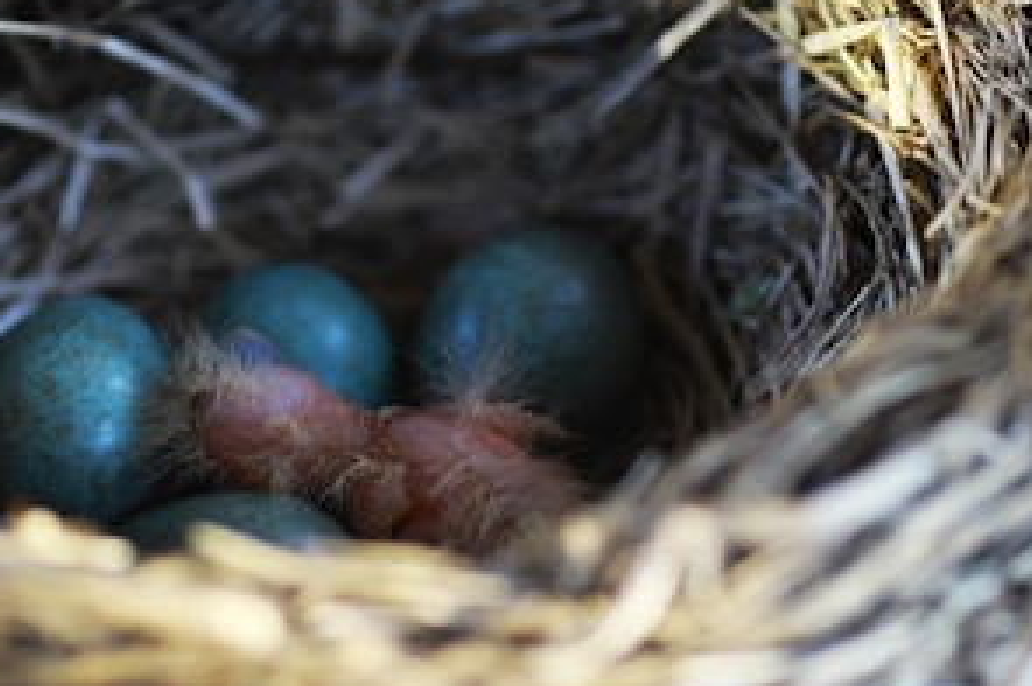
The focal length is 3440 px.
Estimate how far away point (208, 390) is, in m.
0.36
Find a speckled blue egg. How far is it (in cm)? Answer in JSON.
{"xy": [61, 411], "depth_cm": 35.8}
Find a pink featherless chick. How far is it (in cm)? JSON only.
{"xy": [365, 449], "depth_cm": 36.5}
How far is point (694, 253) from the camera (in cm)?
40.3
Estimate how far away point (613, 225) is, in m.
0.41
